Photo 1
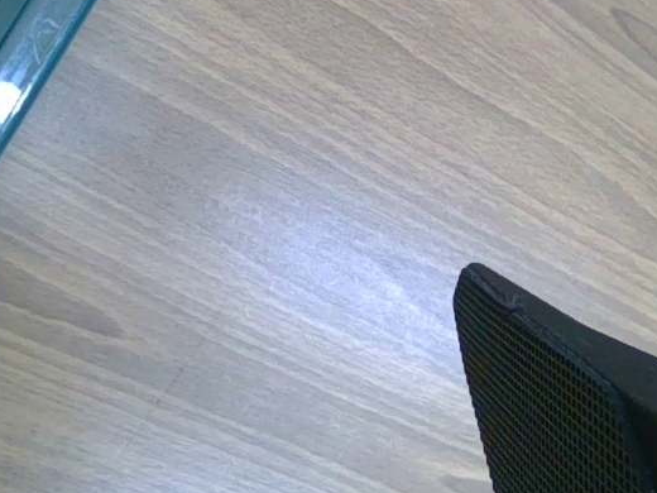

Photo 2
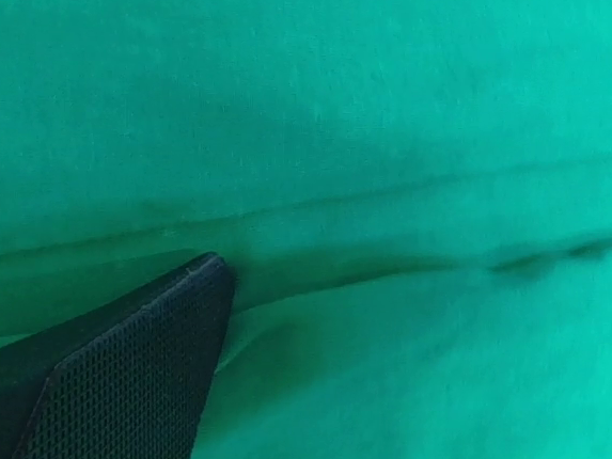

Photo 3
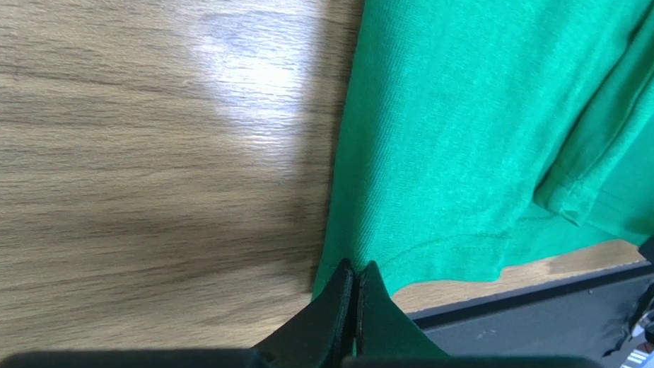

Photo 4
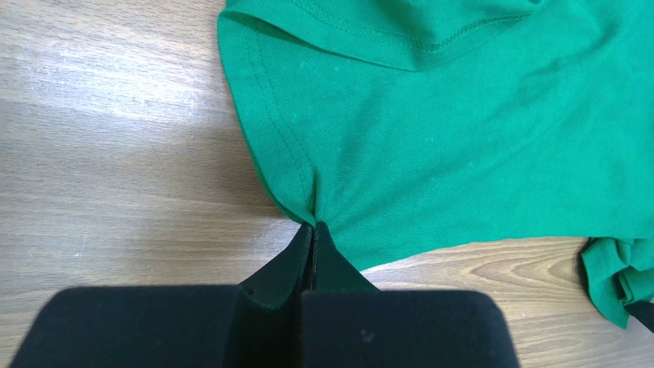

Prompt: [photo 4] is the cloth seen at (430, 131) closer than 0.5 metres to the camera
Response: yep

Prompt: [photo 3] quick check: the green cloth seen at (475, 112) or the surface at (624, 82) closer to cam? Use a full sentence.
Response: Between the green cloth seen at (475, 112) and the surface at (624, 82), the one that comes first in depth is the green cloth seen at (475, 112).

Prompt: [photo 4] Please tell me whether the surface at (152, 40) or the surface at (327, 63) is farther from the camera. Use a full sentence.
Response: Between the surface at (152, 40) and the surface at (327, 63), the greater distance from the camera belongs to the surface at (327, 63).

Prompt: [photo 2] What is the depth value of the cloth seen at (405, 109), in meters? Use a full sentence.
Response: The cloth seen at (405, 109) is at a depth of 0.167 metres.

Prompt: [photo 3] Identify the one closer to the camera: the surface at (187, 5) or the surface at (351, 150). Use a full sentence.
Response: In the comparison between the surface at (187, 5) and the surface at (351, 150), the closer to the camera is the surface at (187, 5).

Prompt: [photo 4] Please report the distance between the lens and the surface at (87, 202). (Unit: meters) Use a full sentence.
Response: The surface at (87, 202) has a depth from the camera of 0.154 metres.

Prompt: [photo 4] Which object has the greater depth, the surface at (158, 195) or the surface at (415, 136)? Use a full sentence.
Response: From the camera's viewpoint, the farther of the surface at (158, 195) and the surface at (415, 136) is the surface at (415, 136).

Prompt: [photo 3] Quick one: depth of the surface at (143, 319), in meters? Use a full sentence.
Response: The picture puts the surface at (143, 319) at a depth of 0.143 metres.

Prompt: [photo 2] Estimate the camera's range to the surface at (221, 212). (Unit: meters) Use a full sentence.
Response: The z-distance from the camera to the surface at (221, 212) is 0.158 metres.

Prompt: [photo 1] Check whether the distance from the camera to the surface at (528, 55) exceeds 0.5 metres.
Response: nope

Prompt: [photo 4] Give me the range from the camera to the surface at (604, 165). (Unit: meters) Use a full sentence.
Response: Looking through the camera, the surface at (604, 165) is about 0.274 metres away.

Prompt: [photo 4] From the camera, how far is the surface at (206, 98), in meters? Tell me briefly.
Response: The surface at (206, 98) sits 0.167 metres from the camera.

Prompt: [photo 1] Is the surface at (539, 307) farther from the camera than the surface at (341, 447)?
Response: nope

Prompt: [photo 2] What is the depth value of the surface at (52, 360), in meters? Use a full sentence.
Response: The picture puts the surface at (52, 360) at a depth of 0.097 metres.

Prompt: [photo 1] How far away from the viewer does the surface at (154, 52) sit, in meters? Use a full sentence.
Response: The surface at (154, 52) lies at roughly 0.287 metres from the camera.

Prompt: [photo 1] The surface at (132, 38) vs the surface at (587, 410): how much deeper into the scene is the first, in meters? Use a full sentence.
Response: Subtracting the depth of the surface at (587, 410) from that of the surface at (132, 38) gives 0.187 metres.

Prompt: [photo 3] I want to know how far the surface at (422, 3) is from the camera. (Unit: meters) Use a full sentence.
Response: Measured from the camera, the surface at (422, 3) is 0.126 metres away.

